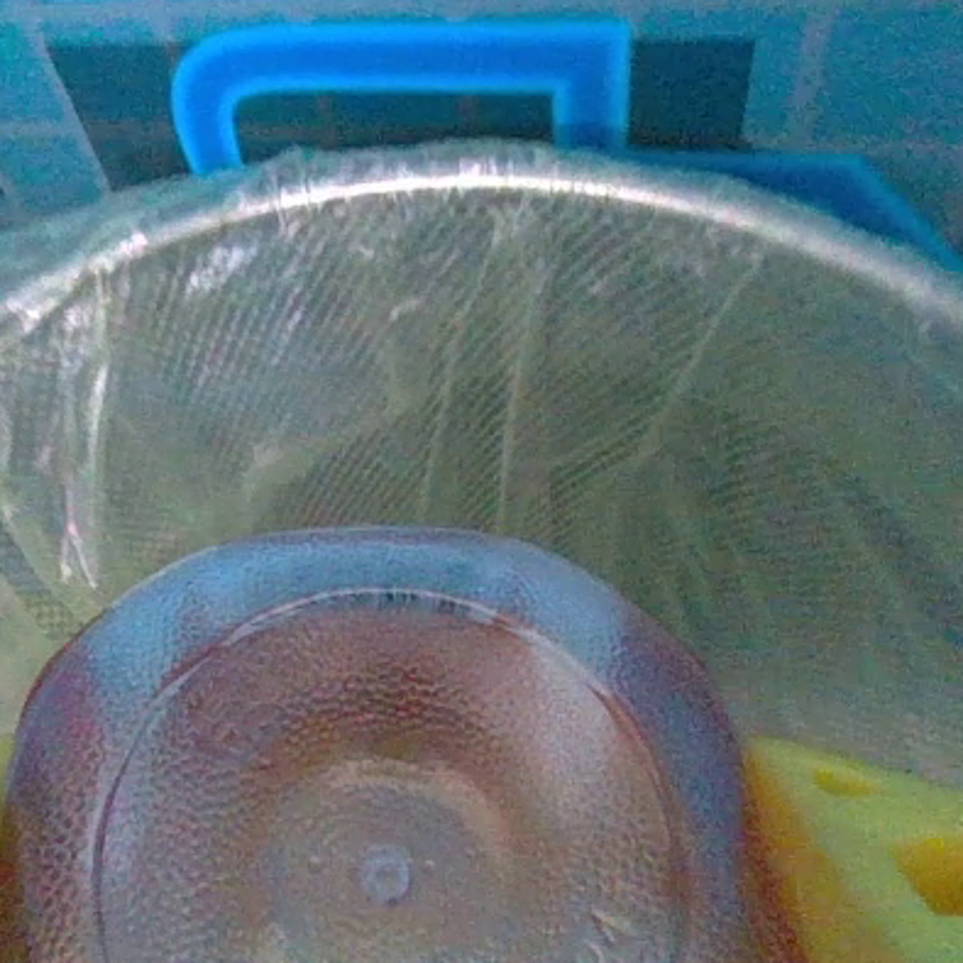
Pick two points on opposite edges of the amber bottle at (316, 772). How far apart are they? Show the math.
True size ≈ 6.2 cm
Opposite edges: (10, 772), (741, 772)
Size in the image = 741 - 10 = 731 px
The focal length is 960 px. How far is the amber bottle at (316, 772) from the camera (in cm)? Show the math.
Distance = focal length · true size / size in the image = 960 · 6.2 / 731 = 8.1 cm
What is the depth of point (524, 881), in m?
0.074
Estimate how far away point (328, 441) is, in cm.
25.2
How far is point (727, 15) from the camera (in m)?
0.197
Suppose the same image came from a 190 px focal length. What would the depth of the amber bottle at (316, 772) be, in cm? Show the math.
Distance = focal length · true size / size in the image = 190 · 6.2 / 731 = 1.6 cm
